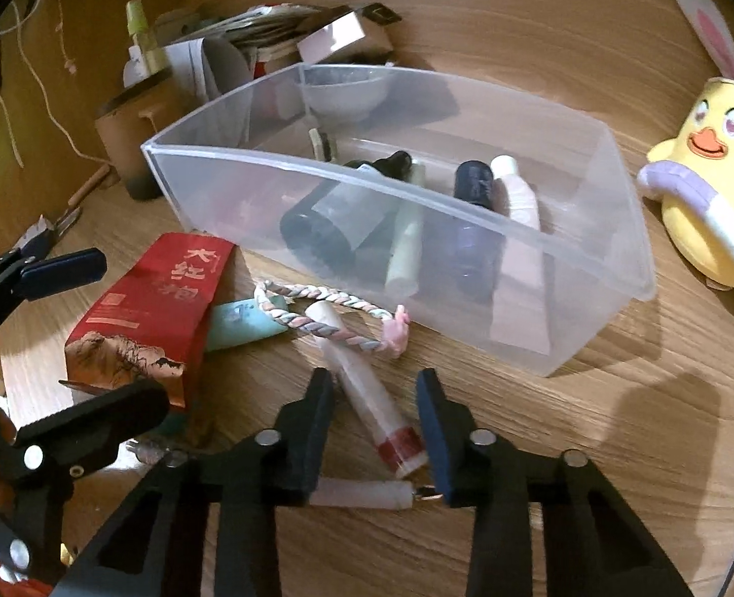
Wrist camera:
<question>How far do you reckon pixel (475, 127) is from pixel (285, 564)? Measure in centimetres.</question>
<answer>27.6 centimetres</answer>
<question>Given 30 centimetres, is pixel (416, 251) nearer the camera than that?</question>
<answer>Yes</answer>
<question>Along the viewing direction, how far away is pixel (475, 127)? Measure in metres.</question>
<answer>0.195 metres</answer>
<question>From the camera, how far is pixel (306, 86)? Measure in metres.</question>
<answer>0.234 metres</answer>
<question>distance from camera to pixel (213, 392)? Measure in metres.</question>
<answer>0.131 metres</answer>
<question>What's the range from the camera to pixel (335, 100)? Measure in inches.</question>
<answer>9.2 inches</answer>
